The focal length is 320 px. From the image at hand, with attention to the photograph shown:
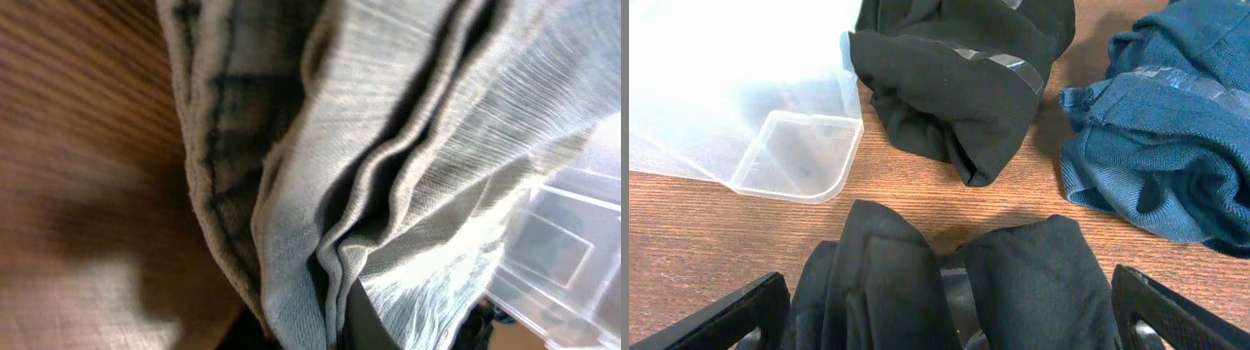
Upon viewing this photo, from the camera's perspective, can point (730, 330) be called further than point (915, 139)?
No

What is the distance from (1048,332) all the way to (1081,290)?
0.03 meters

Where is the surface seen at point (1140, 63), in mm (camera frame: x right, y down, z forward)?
(131, -71, 200)

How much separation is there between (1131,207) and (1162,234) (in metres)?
0.03

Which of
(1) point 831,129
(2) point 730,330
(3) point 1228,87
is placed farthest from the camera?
(1) point 831,129

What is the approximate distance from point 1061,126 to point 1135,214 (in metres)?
0.09

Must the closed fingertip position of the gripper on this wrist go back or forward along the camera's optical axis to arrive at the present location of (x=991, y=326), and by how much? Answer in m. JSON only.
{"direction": "forward", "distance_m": 0.061}

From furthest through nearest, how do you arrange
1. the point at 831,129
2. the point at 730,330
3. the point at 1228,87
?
the point at 831,129, the point at 1228,87, the point at 730,330

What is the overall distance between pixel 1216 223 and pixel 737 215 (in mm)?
288

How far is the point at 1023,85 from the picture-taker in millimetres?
185

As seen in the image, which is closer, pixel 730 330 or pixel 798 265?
pixel 730 330

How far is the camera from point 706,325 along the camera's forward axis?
6.4cm

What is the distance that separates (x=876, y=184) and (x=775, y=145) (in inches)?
3.39

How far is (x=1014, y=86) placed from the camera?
183 millimetres

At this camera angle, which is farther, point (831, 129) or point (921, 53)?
point (831, 129)

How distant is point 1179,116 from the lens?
0.516 feet

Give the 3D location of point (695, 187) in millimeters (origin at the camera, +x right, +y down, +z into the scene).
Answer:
(-174, 10, 225)

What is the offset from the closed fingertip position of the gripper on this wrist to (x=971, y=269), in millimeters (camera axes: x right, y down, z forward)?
(19, 17, 79)

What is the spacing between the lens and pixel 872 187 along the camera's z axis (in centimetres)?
22.3

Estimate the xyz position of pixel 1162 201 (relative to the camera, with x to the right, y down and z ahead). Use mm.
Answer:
(125, 15, 173)

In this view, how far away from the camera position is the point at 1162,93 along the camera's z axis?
0.554 feet

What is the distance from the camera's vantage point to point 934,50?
0.19 meters

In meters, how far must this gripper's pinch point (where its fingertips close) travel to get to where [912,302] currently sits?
0.07

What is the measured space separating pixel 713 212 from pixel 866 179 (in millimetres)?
107

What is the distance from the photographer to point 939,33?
0.21m

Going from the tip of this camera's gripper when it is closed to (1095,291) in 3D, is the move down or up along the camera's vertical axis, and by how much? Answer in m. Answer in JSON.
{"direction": "down", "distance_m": 0.027}

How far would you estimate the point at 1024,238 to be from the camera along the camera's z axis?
0.18 metres
